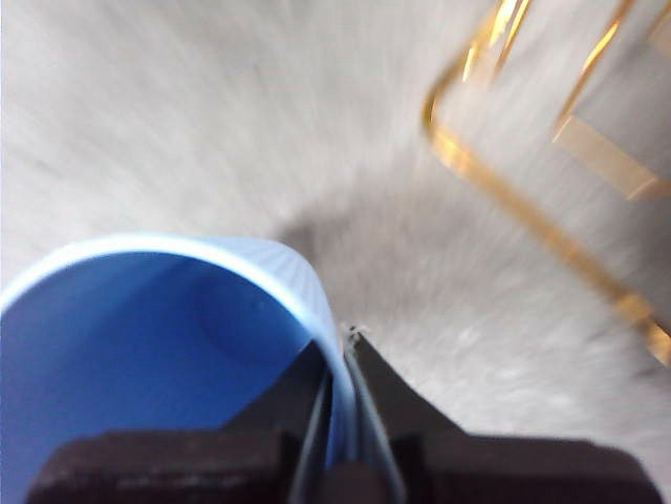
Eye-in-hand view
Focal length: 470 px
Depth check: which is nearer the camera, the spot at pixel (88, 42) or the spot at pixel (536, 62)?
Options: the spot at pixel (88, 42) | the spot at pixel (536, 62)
the spot at pixel (536, 62)
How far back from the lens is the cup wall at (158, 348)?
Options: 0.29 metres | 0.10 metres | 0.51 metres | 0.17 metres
0.17 metres
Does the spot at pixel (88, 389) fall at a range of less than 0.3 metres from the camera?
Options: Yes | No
Yes
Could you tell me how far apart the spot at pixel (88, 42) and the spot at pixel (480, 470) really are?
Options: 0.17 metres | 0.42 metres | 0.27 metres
0.27 metres
